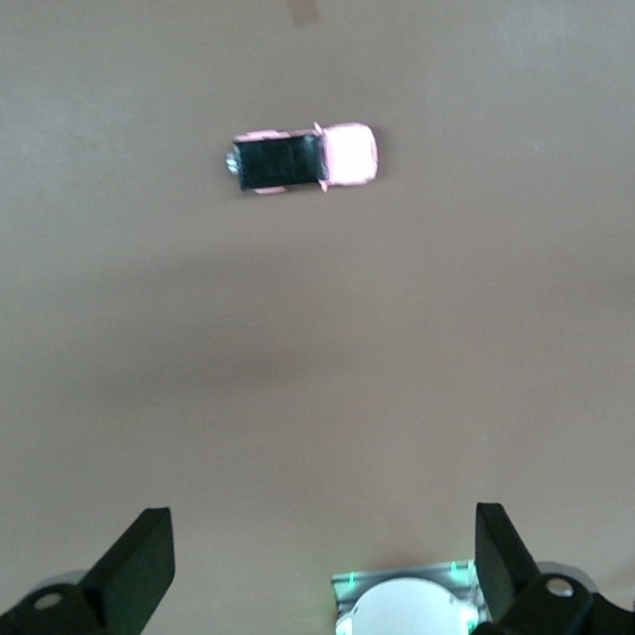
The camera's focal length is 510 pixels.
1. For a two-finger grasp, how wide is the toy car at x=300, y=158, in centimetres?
About 4.6 cm.
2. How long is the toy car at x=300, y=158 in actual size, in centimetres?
About 13.8 cm.
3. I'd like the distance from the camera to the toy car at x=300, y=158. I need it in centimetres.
About 45.6 cm.
